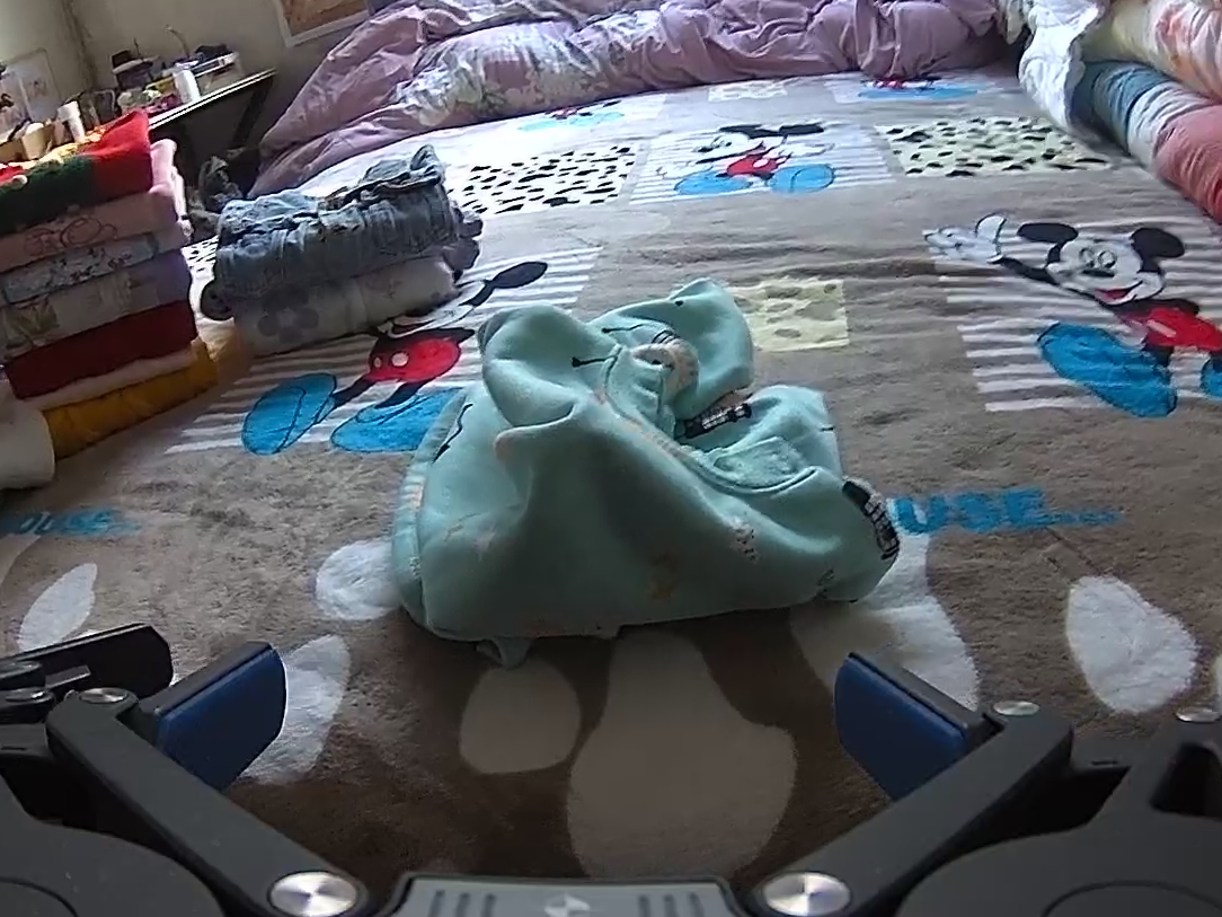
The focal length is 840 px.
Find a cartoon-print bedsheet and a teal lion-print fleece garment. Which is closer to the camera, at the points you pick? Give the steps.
Cartoon-print bedsheet: pixel (1169, 473), depth ≈ 38.1 cm
Teal lion-print fleece garment: pixel (612, 478), depth ≈ 32.3 cm
Comparison: 32.3 < 38.1
Closer to the camera: teal lion-print fleece garment
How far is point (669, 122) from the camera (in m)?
1.28
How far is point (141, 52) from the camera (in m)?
2.05
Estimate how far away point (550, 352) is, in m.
0.42
